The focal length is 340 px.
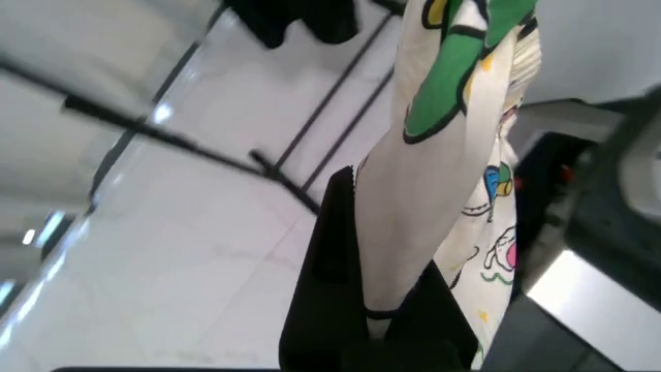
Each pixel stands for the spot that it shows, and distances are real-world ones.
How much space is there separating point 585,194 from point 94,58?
1558 mm

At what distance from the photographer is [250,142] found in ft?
4.261

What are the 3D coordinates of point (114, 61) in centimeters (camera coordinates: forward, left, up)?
(130.8, 85.2, 50.4)

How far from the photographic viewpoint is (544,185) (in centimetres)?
72.9

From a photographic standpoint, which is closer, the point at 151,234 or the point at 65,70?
the point at 65,70

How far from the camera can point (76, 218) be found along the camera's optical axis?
152.3 cm

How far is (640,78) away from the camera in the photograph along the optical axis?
2.915 feet

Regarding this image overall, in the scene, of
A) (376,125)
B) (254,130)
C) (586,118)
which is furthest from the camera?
(254,130)

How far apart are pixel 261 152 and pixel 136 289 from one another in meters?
0.776

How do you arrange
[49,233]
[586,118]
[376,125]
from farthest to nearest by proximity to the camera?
[49,233] → [376,125] → [586,118]

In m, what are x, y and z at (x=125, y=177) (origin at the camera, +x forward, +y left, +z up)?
(1.503, 0.923, 0.050)

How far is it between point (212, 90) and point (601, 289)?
1.445 m

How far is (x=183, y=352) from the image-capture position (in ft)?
4.046

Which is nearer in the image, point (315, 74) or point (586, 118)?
point (586, 118)

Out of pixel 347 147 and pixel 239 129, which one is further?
pixel 239 129

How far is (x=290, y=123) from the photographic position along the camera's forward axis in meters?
1.250

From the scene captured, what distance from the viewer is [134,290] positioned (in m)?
1.364

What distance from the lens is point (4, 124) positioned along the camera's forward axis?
116.8 cm

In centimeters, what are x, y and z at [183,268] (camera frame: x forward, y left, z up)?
(130.3, 57.0, -31.4)

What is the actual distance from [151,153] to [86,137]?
26.6cm

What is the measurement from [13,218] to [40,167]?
246mm

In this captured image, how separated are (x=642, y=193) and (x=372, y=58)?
3.364 ft

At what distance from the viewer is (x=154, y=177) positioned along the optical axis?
1444mm
